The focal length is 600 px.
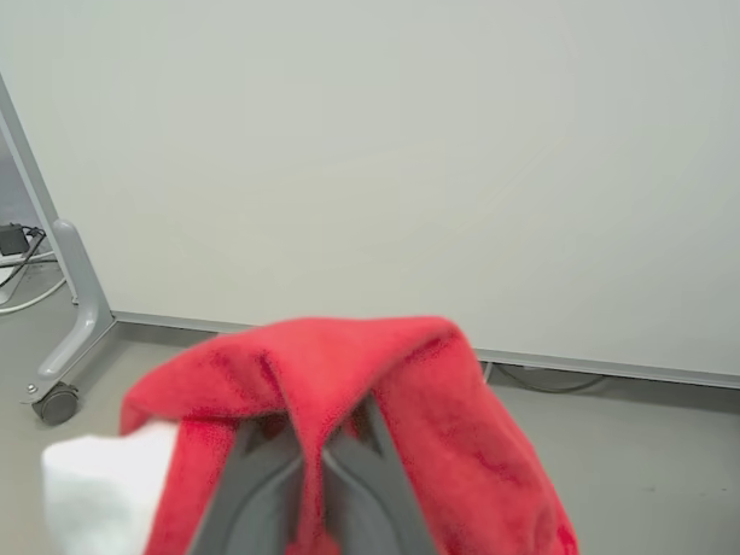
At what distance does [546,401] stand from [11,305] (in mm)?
1006

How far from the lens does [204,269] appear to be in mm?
829

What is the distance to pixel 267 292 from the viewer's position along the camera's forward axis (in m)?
0.823

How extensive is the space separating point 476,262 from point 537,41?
0.246 metres

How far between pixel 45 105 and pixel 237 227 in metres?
0.289

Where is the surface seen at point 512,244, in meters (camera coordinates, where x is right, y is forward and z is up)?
(0.160, 0.693, 0.037)

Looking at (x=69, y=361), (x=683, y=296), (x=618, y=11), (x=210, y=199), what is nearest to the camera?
(x=618, y=11)

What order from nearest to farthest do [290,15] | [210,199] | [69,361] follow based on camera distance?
[290,15]
[210,199]
[69,361]

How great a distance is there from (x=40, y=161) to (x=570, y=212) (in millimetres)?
690

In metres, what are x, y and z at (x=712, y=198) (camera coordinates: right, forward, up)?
(0.335, 0.612, 0.076)

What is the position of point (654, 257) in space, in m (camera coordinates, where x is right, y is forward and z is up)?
(0.303, 0.661, 0.020)

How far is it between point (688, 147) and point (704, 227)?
89 millimetres

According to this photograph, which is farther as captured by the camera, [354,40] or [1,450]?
[1,450]

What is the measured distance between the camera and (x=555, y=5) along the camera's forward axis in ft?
1.820

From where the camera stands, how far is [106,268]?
87.8 cm

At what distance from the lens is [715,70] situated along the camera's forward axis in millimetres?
554

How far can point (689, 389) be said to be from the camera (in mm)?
808

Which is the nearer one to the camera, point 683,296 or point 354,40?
point 354,40

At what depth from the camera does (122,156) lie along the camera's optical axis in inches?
29.71

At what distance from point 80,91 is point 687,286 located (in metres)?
0.745

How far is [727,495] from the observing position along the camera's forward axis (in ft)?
2.200

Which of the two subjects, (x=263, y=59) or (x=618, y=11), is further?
(x=263, y=59)

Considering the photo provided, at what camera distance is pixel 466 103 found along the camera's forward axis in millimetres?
619
